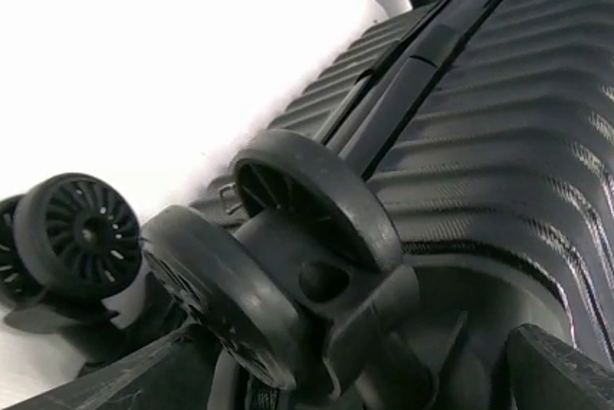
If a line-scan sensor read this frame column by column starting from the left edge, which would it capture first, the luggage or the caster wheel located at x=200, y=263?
The caster wheel.
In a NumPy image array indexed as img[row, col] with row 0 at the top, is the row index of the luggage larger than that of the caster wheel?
No.
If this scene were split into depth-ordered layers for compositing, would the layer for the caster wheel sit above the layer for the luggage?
Yes.
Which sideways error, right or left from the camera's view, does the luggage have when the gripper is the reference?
Right.
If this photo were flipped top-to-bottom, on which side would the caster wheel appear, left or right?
Left.
